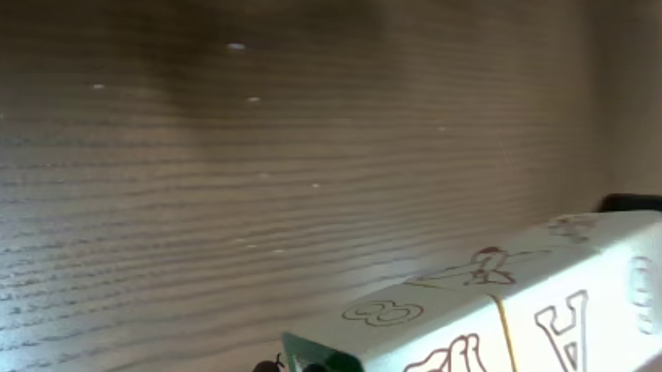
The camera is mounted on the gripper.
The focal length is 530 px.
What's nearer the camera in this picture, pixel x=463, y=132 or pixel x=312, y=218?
Pixel x=312, y=218
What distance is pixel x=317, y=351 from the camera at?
8.6 cm
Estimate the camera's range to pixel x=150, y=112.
14.4 cm
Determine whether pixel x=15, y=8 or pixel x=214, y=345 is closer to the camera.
Pixel x=15, y=8
